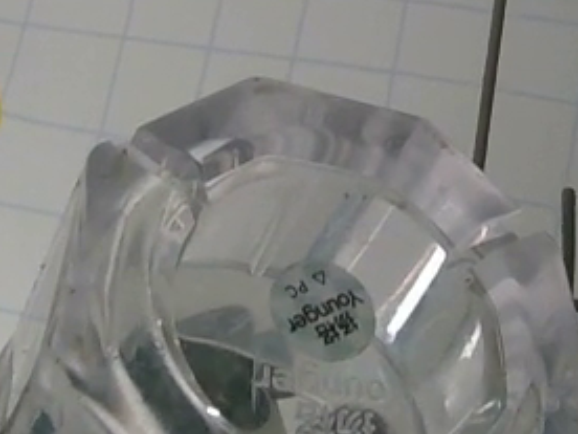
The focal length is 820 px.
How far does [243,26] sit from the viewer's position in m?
0.714

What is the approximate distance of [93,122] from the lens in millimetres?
721

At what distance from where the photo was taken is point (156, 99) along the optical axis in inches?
28.24

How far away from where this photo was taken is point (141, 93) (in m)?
0.719

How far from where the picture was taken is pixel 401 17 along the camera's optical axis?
703mm

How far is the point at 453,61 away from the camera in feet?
2.286

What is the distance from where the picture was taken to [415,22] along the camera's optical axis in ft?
2.301

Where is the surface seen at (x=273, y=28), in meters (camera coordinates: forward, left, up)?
(0.712, 0.014, 0.166)

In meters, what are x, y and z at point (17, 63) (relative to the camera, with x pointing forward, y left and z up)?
(0.728, 0.237, 0.135)

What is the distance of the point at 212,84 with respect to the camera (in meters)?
0.714

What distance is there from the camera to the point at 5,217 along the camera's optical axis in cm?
72.2
